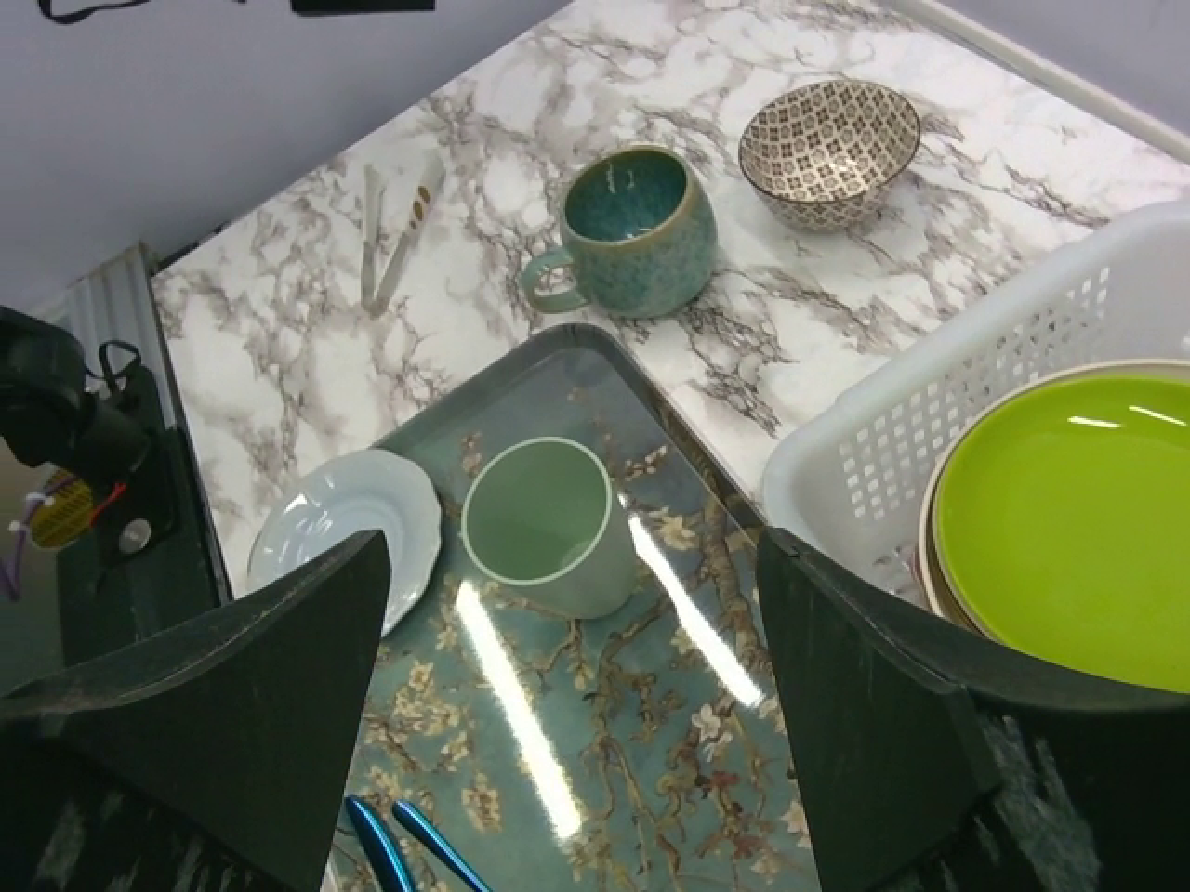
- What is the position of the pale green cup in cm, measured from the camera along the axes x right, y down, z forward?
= (-3.1, 4.9, 42.7)
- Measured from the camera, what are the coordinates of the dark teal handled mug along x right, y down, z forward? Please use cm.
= (2.2, -17.9, 54.9)
